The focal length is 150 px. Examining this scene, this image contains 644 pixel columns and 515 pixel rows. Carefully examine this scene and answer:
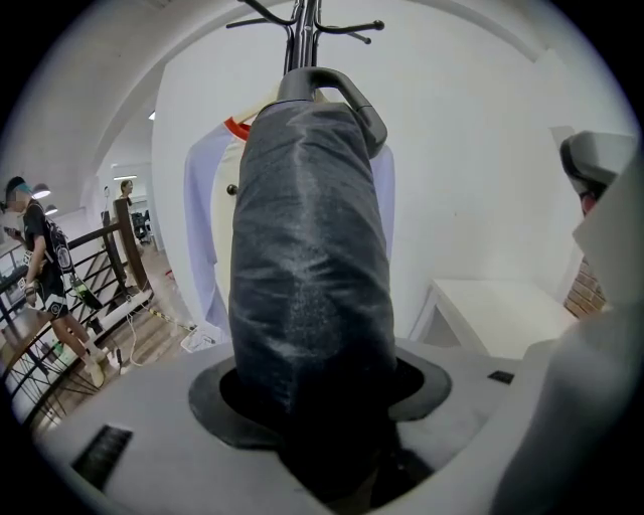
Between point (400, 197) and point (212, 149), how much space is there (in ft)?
1.771

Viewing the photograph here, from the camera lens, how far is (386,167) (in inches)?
11.85

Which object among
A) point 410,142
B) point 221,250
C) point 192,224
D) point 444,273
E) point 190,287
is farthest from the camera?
point 190,287

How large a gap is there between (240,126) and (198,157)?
0.099 meters

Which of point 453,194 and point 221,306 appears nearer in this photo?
point 221,306

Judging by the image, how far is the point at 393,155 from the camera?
0.422m

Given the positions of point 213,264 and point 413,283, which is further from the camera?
point 413,283

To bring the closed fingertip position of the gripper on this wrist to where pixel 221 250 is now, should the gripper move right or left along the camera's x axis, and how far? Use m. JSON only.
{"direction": "left", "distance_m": 0.226}

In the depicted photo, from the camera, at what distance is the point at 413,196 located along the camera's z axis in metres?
0.460

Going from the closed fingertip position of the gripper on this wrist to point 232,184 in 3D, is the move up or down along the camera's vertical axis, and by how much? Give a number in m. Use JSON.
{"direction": "up", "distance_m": 0.192}

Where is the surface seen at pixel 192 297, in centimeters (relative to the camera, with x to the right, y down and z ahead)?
(-92.9, 28.8, 87.7)

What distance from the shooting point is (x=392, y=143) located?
406 millimetres

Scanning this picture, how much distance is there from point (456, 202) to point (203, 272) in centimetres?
79.2

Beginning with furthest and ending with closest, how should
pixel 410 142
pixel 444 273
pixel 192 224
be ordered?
pixel 444 273 > pixel 410 142 > pixel 192 224

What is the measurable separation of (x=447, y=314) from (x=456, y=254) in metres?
0.250

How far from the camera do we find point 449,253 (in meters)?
0.498

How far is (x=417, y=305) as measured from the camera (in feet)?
1.929

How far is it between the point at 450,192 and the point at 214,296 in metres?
0.781

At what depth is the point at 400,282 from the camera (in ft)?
1.877

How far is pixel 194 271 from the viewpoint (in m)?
0.259

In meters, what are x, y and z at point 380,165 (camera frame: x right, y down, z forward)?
(0.131, -0.207, 0.299)

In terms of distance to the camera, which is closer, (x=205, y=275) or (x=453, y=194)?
(x=205, y=275)

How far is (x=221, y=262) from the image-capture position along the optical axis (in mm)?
303

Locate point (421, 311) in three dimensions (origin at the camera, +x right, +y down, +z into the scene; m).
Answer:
(0.443, 0.244, 0.592)

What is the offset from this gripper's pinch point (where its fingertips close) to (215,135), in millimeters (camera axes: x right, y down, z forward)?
(-206, -281, 92)

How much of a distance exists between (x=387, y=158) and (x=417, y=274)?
0.449 m

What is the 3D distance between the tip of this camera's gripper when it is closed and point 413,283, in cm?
58.2
